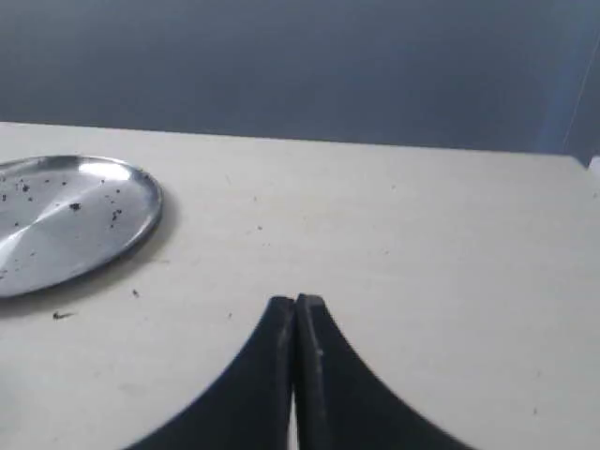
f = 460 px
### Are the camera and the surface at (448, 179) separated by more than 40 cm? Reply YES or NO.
YES.

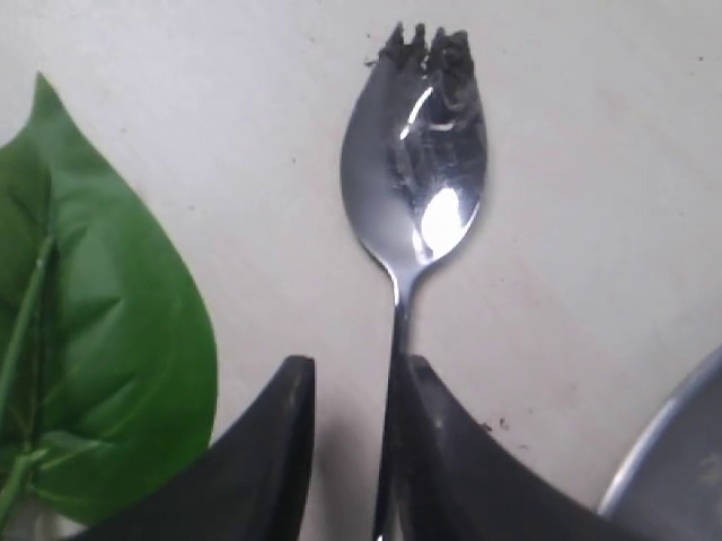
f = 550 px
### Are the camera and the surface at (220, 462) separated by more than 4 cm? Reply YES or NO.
YES.

